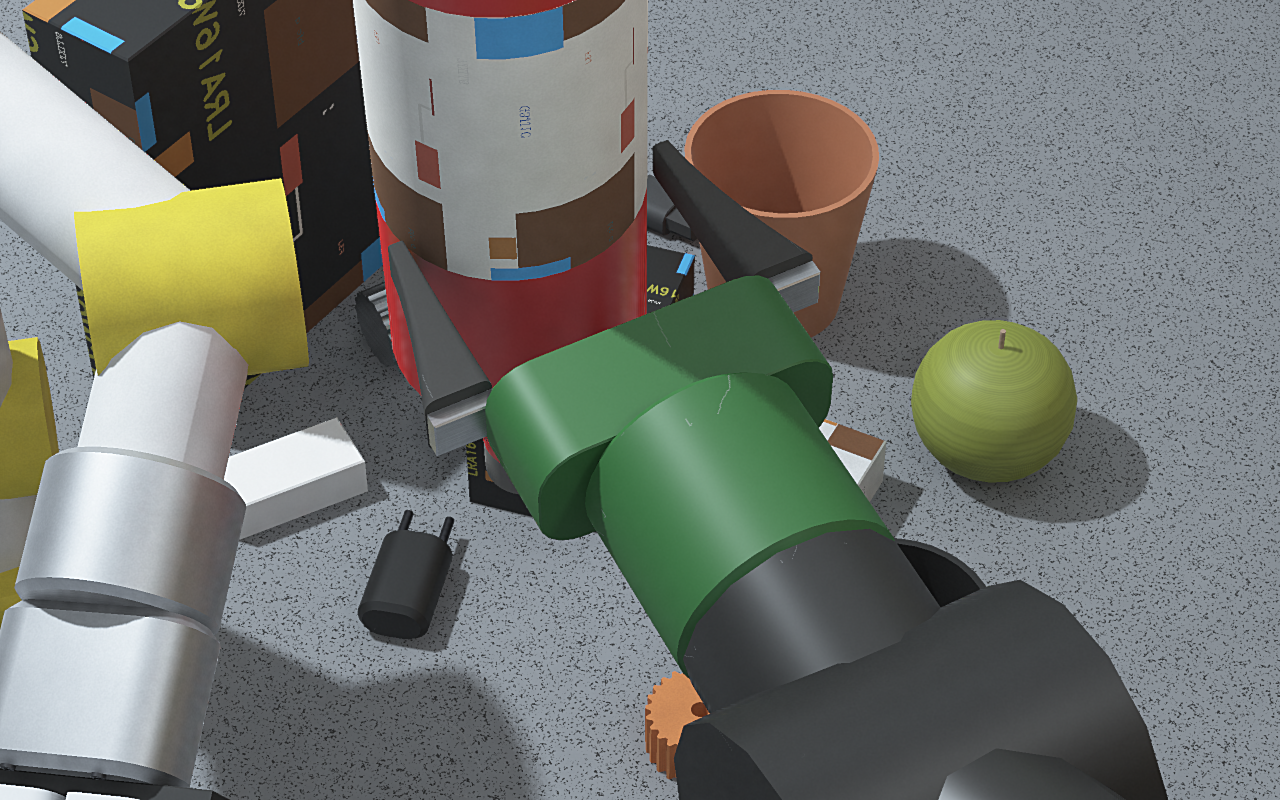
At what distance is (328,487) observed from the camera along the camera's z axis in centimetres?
129.0

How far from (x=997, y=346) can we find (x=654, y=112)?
0.294m

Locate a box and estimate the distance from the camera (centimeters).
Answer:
[296, 475], 128.3 centimeters

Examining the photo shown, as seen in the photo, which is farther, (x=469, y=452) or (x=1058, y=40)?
(x=1058, y=40)

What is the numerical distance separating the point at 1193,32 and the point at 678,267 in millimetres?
382

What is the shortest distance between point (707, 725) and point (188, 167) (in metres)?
0.558

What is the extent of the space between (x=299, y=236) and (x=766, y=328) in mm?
524

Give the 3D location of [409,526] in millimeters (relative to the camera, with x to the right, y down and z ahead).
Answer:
(-104, 57, 1291)

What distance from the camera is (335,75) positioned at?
1301 mm

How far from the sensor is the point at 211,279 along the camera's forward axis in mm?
954

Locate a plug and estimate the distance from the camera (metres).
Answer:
[406,581], 1.239 metres

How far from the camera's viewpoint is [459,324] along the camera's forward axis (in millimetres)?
913

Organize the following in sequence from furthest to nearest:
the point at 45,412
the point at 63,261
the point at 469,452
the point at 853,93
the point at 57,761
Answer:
the point at 853,93
the point at 469,452
the point at 45,412
the point at 63,261
the point at 57,761

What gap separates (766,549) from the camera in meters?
0.788

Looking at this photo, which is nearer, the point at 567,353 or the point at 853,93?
the point at 567,353

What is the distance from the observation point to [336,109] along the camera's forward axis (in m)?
1.314

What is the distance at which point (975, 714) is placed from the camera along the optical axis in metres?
0.743

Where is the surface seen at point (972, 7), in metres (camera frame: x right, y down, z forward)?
(0.181, -0.214, 1.554)

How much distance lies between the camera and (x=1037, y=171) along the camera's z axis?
146.0 centimetres
